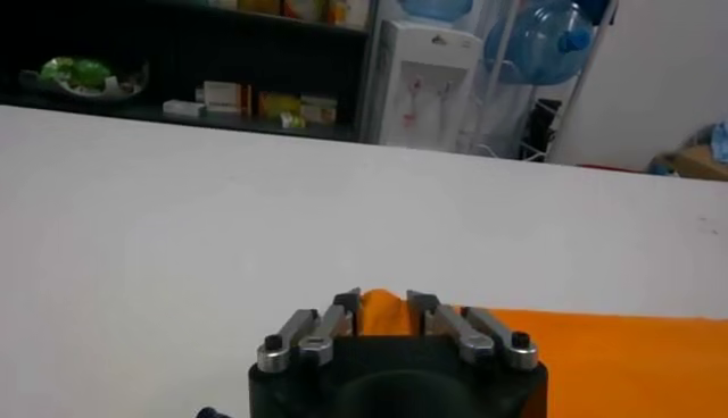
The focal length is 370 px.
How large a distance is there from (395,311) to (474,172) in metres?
0.24

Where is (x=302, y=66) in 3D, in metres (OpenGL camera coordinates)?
(-0.267, 0.596, -1.520)

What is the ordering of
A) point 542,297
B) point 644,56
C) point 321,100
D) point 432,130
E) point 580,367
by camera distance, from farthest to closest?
point 644,56 > point 321,100 > point 432,130 > point 542,297 > point 580,367

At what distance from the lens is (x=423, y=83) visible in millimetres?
1282

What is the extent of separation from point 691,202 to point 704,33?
5.961 feet

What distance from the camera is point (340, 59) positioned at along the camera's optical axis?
1.52 meters

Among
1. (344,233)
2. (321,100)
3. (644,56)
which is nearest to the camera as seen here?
(344,233)

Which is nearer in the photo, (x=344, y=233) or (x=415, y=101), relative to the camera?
(x=344, y=233)

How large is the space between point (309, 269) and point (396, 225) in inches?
3.65

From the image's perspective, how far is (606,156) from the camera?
193.6cm

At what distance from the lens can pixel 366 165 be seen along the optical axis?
405 mm

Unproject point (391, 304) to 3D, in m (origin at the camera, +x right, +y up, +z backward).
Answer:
(0.016, -0.061, -0.247)

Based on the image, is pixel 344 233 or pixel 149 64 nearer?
pixel 344 233

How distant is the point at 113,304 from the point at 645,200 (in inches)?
20.80

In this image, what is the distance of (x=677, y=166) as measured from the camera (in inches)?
72.70

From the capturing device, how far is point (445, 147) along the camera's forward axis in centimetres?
142.3

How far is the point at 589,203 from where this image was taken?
40.5 cm

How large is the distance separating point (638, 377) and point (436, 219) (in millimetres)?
174

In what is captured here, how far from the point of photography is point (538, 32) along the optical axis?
48.45 inches

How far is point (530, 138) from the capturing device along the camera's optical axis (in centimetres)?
171.8

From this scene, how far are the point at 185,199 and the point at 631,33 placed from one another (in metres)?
2.02

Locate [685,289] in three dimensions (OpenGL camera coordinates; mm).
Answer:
(250, -60, -290)
